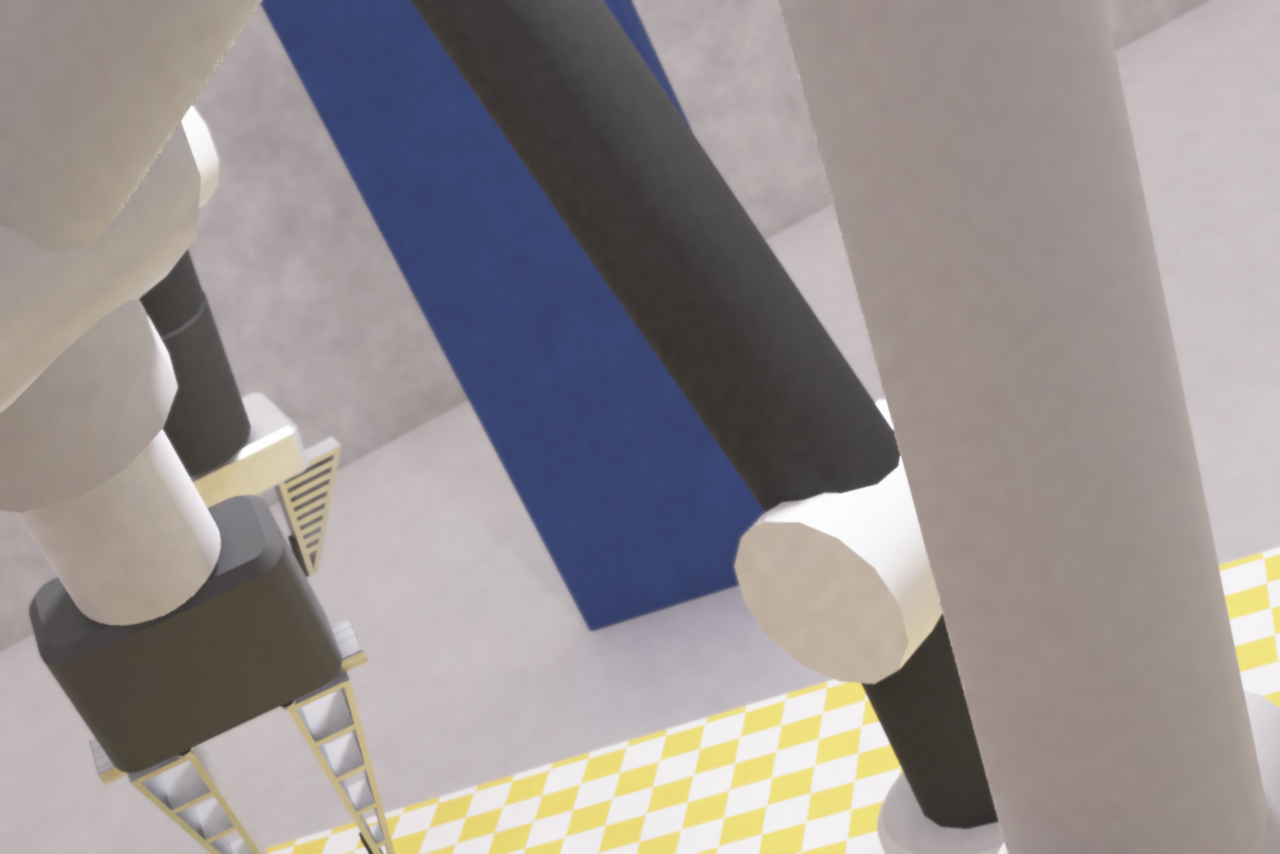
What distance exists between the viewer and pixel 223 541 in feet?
2.296

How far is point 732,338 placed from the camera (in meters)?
0.851

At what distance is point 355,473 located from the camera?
3.728 meters

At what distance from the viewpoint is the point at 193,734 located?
28.35 inches

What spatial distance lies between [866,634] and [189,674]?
0.269m

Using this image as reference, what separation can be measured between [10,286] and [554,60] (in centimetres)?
30.1

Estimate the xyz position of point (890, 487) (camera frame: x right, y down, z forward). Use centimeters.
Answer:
(9.0, 2.2, 86.6)

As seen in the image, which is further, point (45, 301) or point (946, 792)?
point (946, 792)

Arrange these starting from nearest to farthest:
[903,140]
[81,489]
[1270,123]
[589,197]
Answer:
[903,140] → [81,489] → [589,197] → [1270,123]

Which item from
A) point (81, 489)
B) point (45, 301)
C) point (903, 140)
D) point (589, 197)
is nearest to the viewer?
point (903, 140)

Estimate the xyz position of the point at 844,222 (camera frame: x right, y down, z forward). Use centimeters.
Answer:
(4.6, -4.6, 53.7)

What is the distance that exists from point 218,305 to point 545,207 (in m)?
1.144

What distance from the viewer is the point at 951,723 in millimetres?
897

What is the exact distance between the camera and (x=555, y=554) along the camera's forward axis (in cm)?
284.7

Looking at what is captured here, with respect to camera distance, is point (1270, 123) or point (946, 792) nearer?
point (946, 792)

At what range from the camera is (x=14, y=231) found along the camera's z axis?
56.8 centimetres

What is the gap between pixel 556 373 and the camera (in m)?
2.736

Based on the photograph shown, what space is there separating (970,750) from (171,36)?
0.477 m

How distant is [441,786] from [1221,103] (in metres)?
1.593

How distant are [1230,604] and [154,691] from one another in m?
0.521

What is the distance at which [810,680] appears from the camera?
101.06 inches

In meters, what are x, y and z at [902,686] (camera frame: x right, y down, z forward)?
(0.097, 0.096, 0.893)

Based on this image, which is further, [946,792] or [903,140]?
[946,792]
